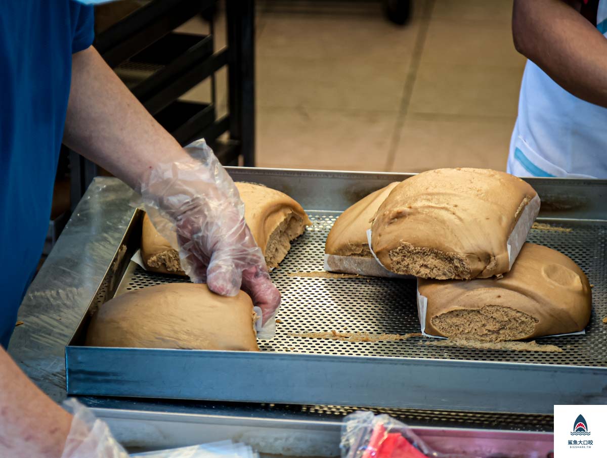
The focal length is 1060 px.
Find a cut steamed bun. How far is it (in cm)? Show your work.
Position in the image: (454, 223)
Edge pixels: (371, 239), (539, 209)
Size in pixels = √((539 - 371)² + (239 - 209)²) = 171 px
Physical size ≈ 16.1 cm
Distance = focal length × physical size / size in pixels = 1060 × 16.1 / 171 = 99.8 cm
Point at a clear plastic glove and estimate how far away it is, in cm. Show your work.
Position in the image: (209, 227)
Edge pixels: (167, 163), (269, 319)
Size in pixels = √((269 - 167)² + (319 - 163)²) = 186 px
Physical size ≈ 18.1 cm
Distance = focal length × physical size / size in pixels = 1060 × 18.1 / 186 = 103.2 cm
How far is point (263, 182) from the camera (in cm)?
119.9
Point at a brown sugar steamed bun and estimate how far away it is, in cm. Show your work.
Position in the image: (175, 319)
Edge pixels: (91, 319), (254, 318)
Size in pixels = √((254 - 91)² + (319 - 318)²) = 163 px
Physical size ≈ 14.4 cm
Distance = focal length × physical size / size in pixels = 1060 × 14.4 / 163 = 93.6 cm
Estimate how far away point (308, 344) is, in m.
0.975
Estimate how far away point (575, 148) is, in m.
1.268
